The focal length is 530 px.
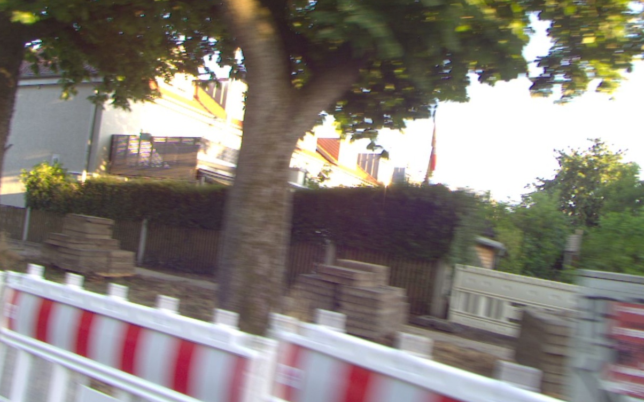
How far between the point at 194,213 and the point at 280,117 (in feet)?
25.5

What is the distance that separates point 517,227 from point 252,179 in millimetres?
12261

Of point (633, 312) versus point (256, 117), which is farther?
point (256, 117)

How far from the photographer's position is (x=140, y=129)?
18.0 meters

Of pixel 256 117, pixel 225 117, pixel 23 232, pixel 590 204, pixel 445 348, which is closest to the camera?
pixel 256 117

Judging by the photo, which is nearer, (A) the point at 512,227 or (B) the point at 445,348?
(B) the point at 445,348

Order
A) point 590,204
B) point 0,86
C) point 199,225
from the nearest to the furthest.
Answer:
point 0,86
point 199,225
point 590,204

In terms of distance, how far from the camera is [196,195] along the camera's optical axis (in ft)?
42.1

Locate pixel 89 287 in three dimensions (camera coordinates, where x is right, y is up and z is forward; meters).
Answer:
(-3.31, -1.19, 7.49)

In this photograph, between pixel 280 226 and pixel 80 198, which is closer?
pixel 280 226

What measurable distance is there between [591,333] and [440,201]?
5.65m

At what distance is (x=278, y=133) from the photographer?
5532 millimetres

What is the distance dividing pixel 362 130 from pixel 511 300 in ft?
11.7

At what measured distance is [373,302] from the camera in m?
5.69

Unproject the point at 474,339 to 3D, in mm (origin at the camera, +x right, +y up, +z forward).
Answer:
(2512, -2201, 8498)

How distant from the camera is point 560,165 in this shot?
35219mm

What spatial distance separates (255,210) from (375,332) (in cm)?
183

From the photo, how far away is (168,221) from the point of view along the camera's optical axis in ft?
43.1

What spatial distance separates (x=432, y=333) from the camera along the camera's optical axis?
750 centimetres

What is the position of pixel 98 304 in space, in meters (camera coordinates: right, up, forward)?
(-2.80, -1.25, 6.55)

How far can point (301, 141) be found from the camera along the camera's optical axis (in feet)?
18.9

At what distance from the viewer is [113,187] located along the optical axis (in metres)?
14.5

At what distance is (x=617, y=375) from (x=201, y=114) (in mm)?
20592
